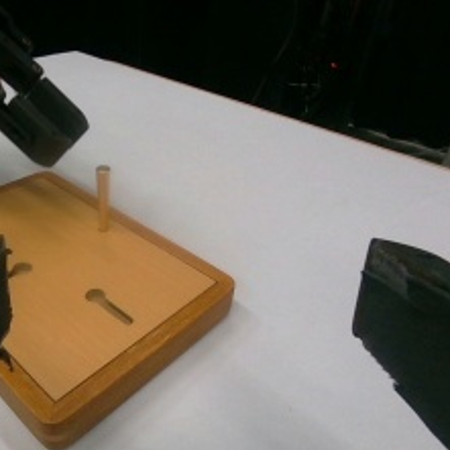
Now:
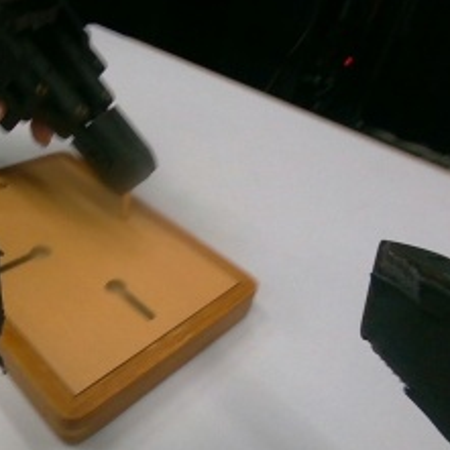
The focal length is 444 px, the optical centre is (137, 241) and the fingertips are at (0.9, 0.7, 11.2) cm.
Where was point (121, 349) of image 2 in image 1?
[101, 353]
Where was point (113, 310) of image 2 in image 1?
[92, 317]
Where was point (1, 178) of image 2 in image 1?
out of view
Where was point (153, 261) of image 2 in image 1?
[132, 268]
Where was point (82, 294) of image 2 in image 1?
[62, 304]
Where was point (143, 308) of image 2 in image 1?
[122, 313]
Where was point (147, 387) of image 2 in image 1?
[130, 390]
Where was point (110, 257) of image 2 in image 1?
[90, 268]
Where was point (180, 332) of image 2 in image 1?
[159, 334]
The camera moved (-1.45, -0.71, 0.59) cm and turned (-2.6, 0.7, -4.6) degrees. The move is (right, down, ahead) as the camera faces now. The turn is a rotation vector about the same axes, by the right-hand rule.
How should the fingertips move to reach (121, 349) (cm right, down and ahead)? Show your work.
In image 1: (101, 353)
Lens distortion: small
With the camera's turn undone = (101, 353) rotated by (2.6, -0.7, 4.6) degrees = (88, 329)
Shift in x = 88 - 121 = -33 px
Pixels from centre = 88 - 137 = -49 px
Depth = (focal length · move right - pixels from centre · move ahead) / shift = (444 · (-1.45) - (-49) · 0.59) / (-33) = (-643.8 - (-28.91)) / (-33) = -614.89 / (-33) = 18.6 cm
Right of the camera = (x - centre x) · depth / focal length = (121 - 137) · 18.6 / 444 = -0.7 cm
Down from the camera = (y - centre y) · depth / focal length = (349 - 241) · 18.6 / 444 = 4.5 cm
Offset = (right, down, depth) - fingertips = (-0.7, 4.5, 18.6) - (0.9, 0.7, 11.2) = (-1.6, 3.8, 7.4) cm
Would closing now pinch that exact spot? no
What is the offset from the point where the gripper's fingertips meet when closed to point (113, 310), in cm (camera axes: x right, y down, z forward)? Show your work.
In image 1: (92, 317)
Lens distortion: small
With the camera's turn undone = (92, 317) rotated by (2.6, -0.7, 4.6) degrees = (82, 292)
Shift in x = 82 - 113 = -31 px
Pixels from centre = 82 - 137 = -55 px
Depth = (focal length · move right - pixels from centre · move ahead) / shift = (444 · (-1.45) - (-55) · 0.59) / (-31) = (-643.8 - (-32.45)) / (-31) = -611.35 / (-31) = 19.7 cm
Right of the camera = (x - centre x) · depth / focal length = (113 - 137) · 19.7 / 444 = -1.1 cm
Down from the camera = (y - centre y) · depth / focal length = (310 - 241) · 19.7 / 444 = 3.1 cm
Offset = (right, down, depth) - fingertips = (-1.1, 3.1, 19.7) - (0.9, 0.7, 11.2) = (-2.0, 2.4, 8.5) cm
Would closing now pinch that exact spot? no
